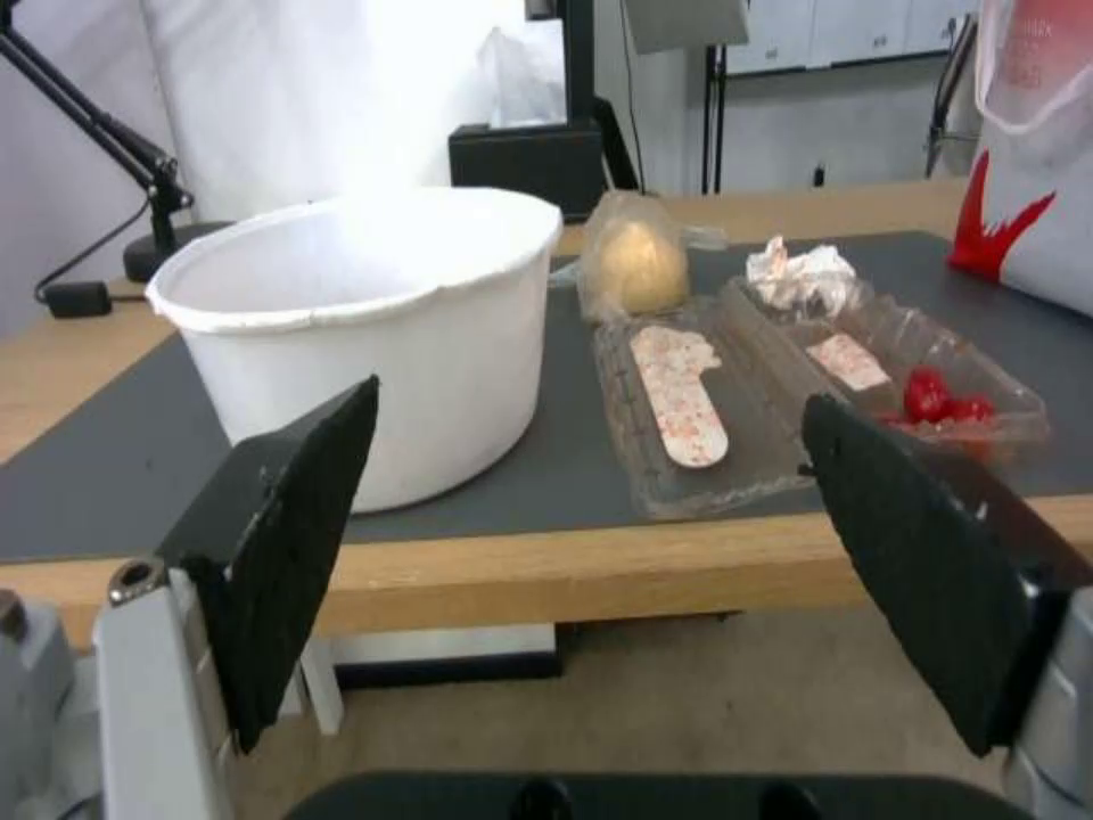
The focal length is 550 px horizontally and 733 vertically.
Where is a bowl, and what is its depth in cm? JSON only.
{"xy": [377, 330], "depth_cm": 24.7}
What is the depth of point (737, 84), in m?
2.86
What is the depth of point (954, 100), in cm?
194.2
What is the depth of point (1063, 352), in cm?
38.4
